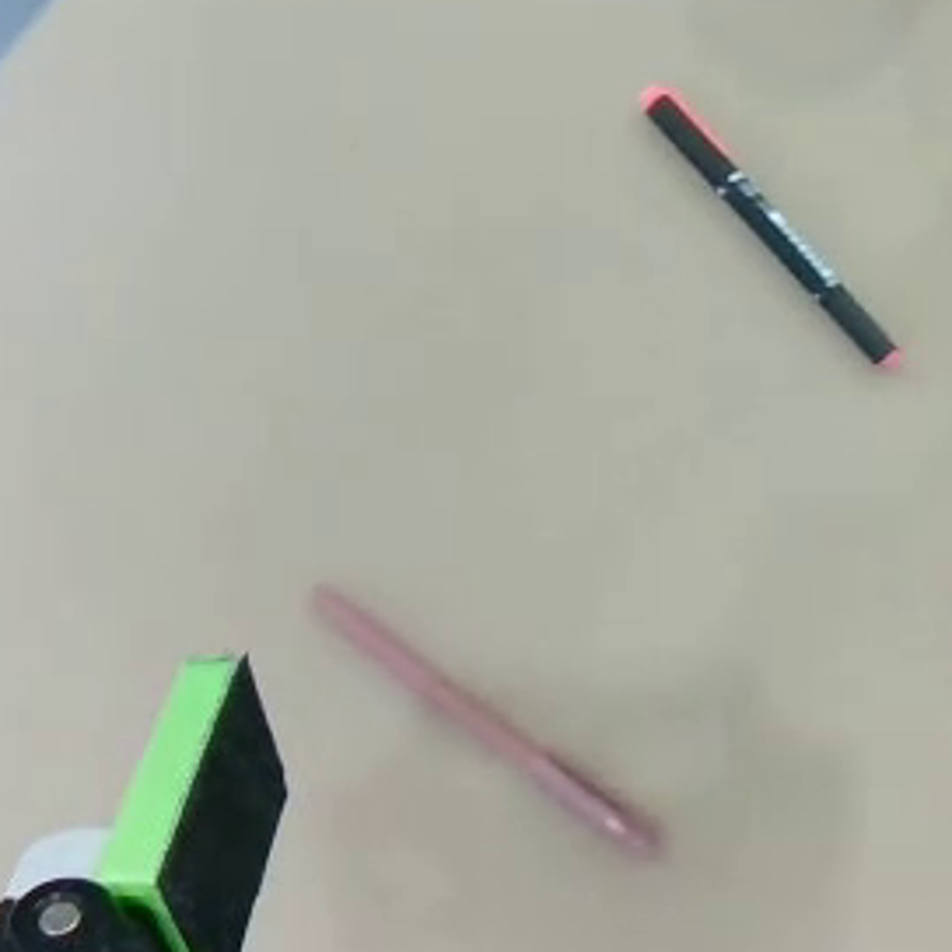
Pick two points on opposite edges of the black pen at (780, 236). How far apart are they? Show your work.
True span ≈ 13.7 cm
Edge pixels: (647, 90), (897, 364)
Apparent span = √((897 - 647)² + (364 - 90)²) = 371 px
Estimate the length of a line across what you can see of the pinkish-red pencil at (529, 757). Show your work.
True span ≈ 14.6 cm
Edge pixels: (311, 595), (657, 852)
Apparent span = √((657 - 311)² + (852 - 595)²) = 431 px
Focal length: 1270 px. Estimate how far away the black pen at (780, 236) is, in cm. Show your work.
Depth = focal length × true span / apparent span = 1270 × 13.7 / 371 = 46.9 cm
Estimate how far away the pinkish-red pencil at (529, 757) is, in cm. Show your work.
Depth = focal length × true span / apparent span = 1270 × 14.6 / 431 = 43.0 cm
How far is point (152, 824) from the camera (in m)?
0.11
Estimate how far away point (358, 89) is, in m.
0.49
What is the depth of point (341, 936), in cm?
39.0
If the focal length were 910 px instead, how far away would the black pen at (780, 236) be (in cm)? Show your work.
Depth = focal length × true span / apparent span = 910 × 13.7 / 371 = 33.6 cm
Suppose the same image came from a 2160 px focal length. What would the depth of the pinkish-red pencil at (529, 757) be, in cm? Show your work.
Depth = focal length × true span / apparent span = 2160 × 14.6 / 431 = 73.2 cm
